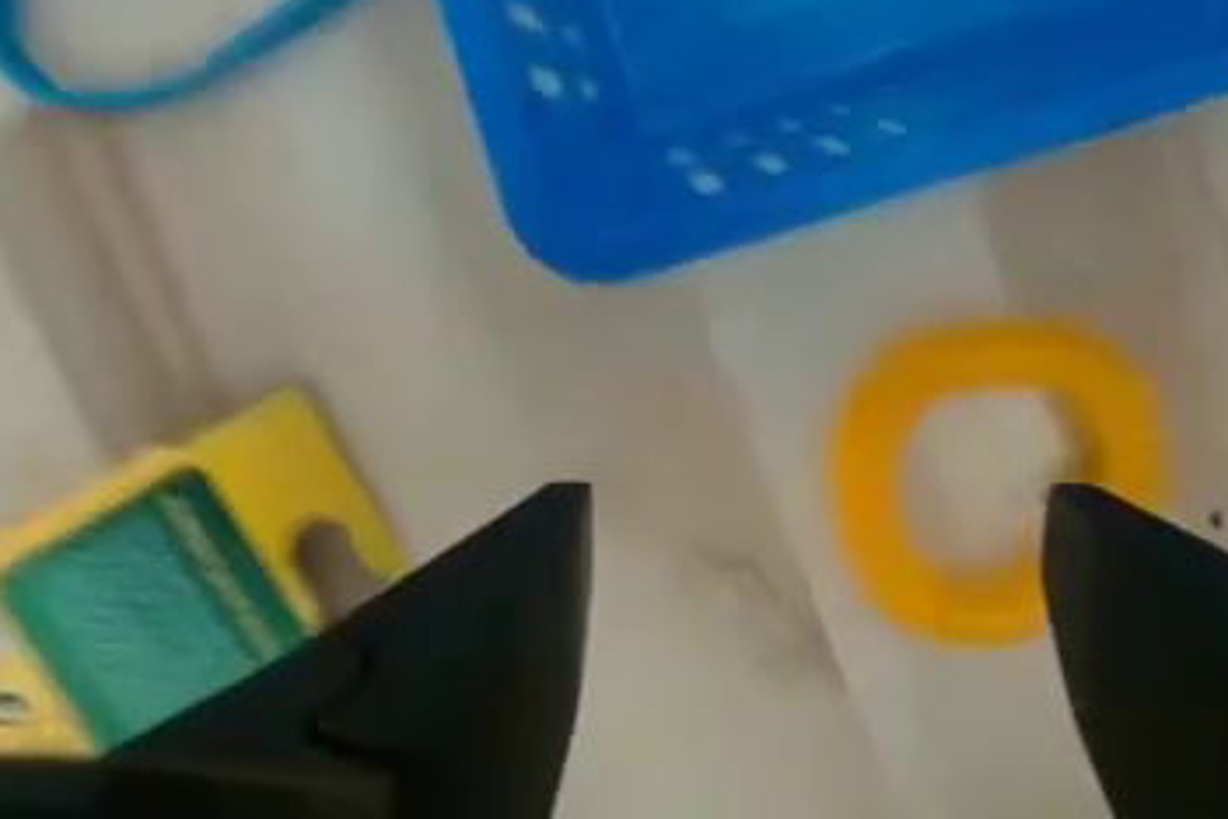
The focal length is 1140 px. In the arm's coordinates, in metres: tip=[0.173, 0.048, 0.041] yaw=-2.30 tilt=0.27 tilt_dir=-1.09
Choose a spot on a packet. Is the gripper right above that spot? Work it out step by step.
Packet: at (82, 617)
Where the gripper would land: (744, 414)
Gap right in the picture: about -0.092 m
Gap up in the picture: about -0.025 m
Picture right, in the arm's axes = (cos(yaw), sin(yaw)) = (cos(-2.30), sin(-2.30)) = (-0.666, -0.746)
Picture up, in the arm's axes = (-sin(yaw), cos(yaw)) = (0.746, -0.666)
Move = gap right * picture right + gap up * picture up = -0.092 * (-0.666, -0.746) + (-0.025) * (0.746, -0.666) = (0.043, 0.085) m
New position = tip + move = (0.173, 0.048) + (0.043, 0.085) = (0.216, 0.133) m
Length of the move = sqrt(0.043^2 + 0.085^2) = 0.095 m
Lined up (within 0.02 m)? 0.095 >= 0.02, so no
